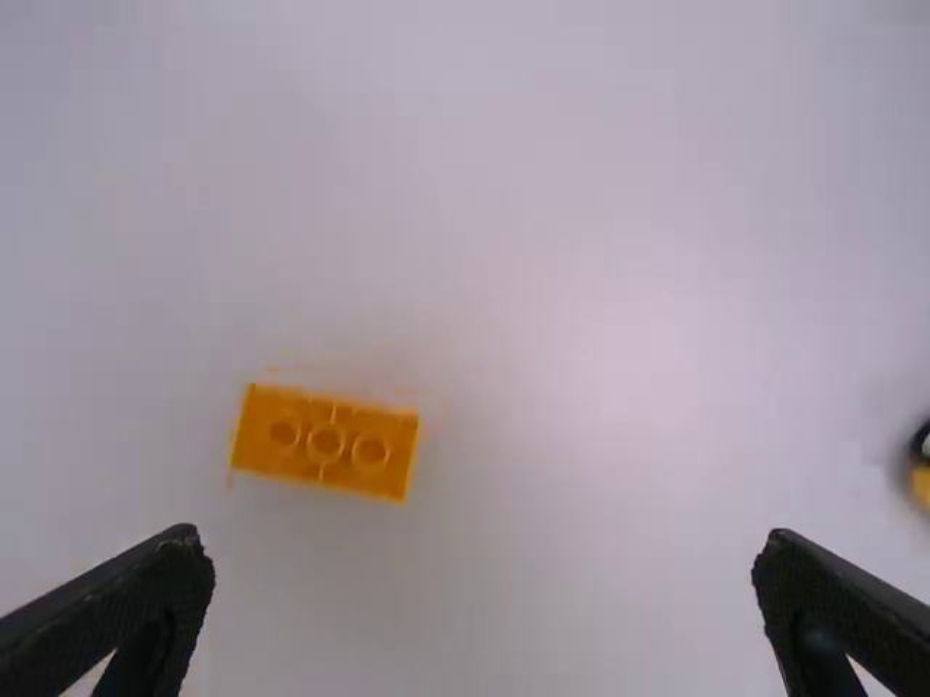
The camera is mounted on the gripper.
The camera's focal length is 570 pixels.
1. Is the yellow-orange block seen at x=295, y=436 on the left or right of the gripper as seen in the photo? Tell me briefly.
Easy: left.
2. would 2 inches of forward travel leave the gripper short of the yellow-orange block seen at x=295, y=436
Write 1 for yes and 0 for no.
1
